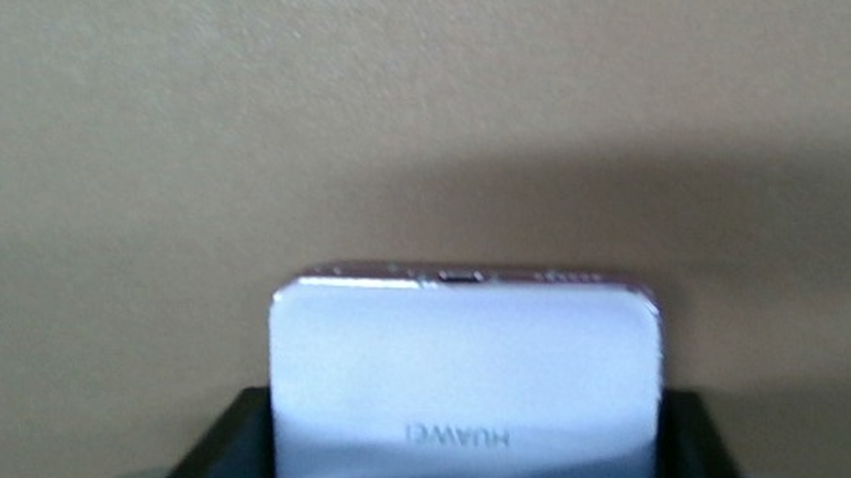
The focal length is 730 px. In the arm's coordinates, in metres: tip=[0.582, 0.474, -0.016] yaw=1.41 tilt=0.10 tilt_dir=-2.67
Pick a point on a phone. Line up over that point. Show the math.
Phone: pixel (467, 441)
Where the gripper would land: (479, 415)
Offset right in the image ≈ 0.002 m
Offset up in the image ≈ 0.007 m, ignoring height (the point only appears below the landing spot because of the viewpoint)
Image right, in the arm's axes = (cos(yaw), sin(yaw)) = (cos(1.41), sin(1.41)) = (0.160, 0.987)
Image up, in the arm's axes = (-sin(yaw), cos(yaw)) = (-0.987, 0.160)
Move = offset right · image right + offset up · image up = 0.002 · (0.160, 0.987) + 0.007 · (-0.987, 0.160) = (-0.007, 0.003) m
Goal = tip + move = (0.582, 0.474) + (-0.007, 0.003) = (0.575, 0.477) m
Distance to move = √((-0.007)² + 0.003²) = 0.008 m
Lined up before moving (within 0.02 m)? 0.008 < 0.02, so yes
